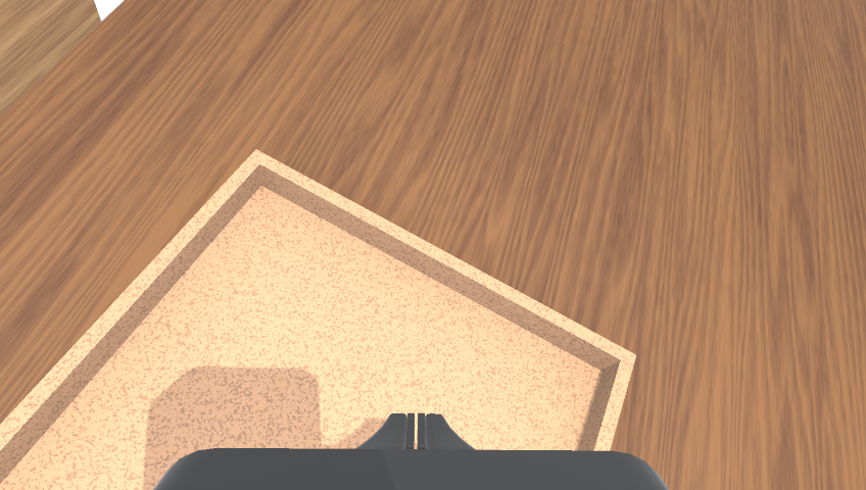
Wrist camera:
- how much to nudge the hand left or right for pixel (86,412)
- Left: 9.5cm
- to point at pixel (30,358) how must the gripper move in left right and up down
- Left: 11.6cm, up: 0.6cm
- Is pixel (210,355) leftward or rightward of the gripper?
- Left
